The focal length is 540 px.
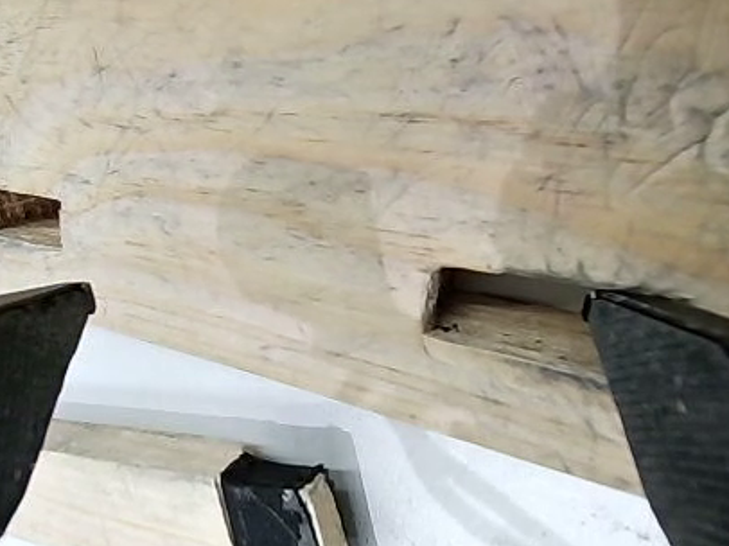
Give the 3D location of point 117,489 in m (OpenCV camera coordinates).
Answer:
(-0.068, 0.060, 0.148)

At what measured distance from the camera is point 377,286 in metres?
0.102

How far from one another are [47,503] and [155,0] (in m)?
0.144

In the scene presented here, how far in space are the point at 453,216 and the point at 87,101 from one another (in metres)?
0.089

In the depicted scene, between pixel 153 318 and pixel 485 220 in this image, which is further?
pixel 153 318

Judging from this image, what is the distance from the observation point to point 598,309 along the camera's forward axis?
0.285 feet

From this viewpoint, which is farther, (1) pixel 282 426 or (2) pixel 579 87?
(1) pixel 282 426

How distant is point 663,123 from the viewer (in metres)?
0.082

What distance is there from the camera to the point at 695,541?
6.9cm

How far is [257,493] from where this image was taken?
131 mm

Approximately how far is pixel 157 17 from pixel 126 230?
0.046 meters

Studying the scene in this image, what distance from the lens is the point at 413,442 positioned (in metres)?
0.128

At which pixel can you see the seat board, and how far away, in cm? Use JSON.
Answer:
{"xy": [408, 85], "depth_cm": 9.6}

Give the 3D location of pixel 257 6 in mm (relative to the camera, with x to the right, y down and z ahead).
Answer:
(-21, -51, 104)

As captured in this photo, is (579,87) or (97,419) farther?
(97,419)

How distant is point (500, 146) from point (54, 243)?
0.363 feet

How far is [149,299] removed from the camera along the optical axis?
4.86 inches

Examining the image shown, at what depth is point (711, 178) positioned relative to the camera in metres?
0.081
